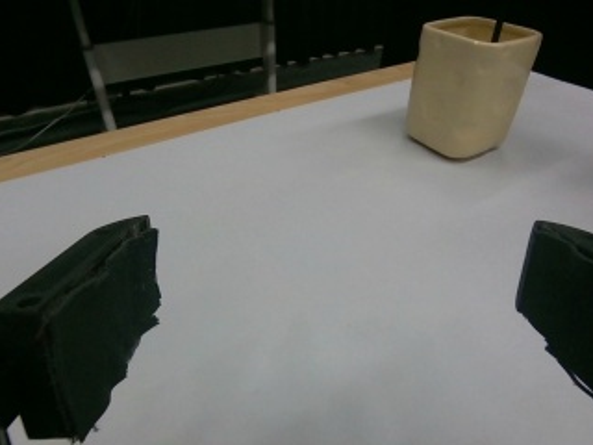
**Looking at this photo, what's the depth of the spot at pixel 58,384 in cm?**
6.2

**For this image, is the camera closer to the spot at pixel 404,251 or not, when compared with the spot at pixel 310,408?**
No.

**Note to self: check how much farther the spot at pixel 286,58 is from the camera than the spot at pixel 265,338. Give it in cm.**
214.9

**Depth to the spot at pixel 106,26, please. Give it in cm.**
160.2

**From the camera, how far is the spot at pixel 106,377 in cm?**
7.4

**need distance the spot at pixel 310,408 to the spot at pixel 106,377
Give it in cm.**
14.7

